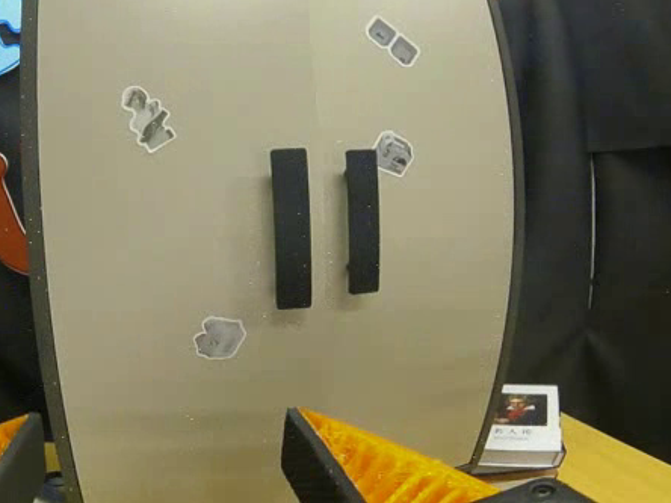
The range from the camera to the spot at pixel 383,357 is 0.493 metres.
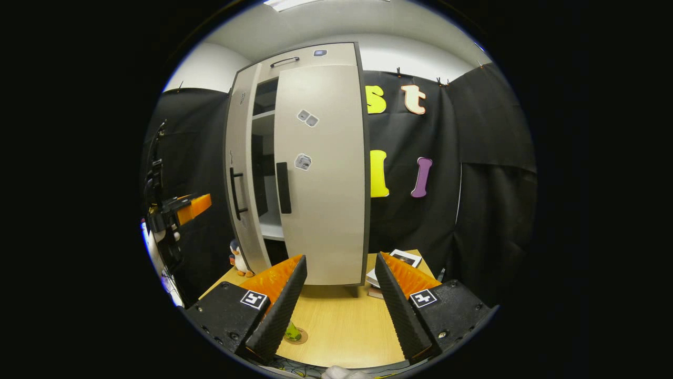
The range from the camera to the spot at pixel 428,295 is 0.063 metres.
